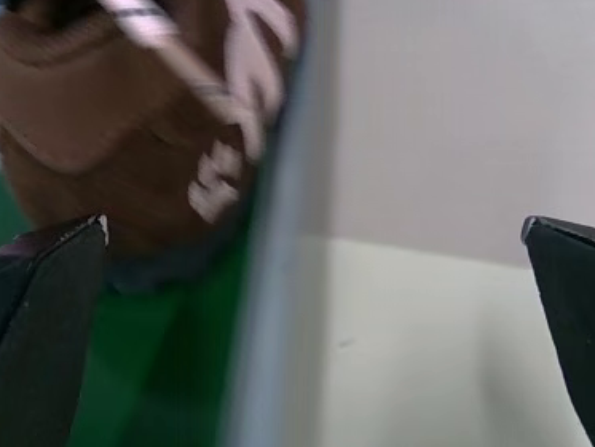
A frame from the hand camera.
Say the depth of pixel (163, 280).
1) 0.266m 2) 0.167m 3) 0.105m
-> 2
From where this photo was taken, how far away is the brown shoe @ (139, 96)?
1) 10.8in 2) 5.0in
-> 2
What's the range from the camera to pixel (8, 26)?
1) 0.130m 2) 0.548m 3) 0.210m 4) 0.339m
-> 1
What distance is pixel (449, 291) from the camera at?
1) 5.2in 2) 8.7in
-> 2
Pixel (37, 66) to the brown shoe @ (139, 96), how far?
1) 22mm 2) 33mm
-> 1
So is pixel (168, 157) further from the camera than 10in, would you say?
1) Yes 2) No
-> 2
